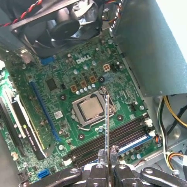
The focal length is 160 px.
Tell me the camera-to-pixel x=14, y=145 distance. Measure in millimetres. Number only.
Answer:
264
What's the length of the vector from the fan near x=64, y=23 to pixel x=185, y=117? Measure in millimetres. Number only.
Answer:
268
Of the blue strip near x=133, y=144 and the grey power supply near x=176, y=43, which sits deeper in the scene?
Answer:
blue strip
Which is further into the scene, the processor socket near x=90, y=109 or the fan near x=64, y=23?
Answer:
processor socket
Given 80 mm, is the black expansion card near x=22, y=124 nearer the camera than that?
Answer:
nope
